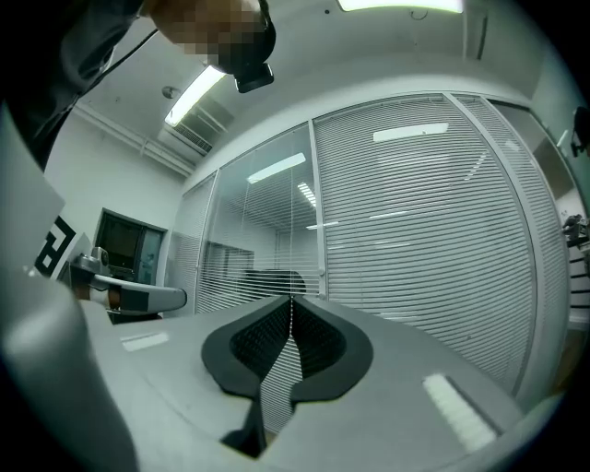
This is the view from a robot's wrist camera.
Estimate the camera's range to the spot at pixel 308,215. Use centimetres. 69.6 centimetres
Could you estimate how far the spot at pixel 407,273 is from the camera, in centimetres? 42.7 centimetres
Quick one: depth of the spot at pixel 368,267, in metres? 0.505 metres
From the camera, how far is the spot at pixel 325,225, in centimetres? 62.8 centimetres
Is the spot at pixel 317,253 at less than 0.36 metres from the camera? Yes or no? no
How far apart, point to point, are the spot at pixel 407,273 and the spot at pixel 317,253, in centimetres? 38.1 centimetres
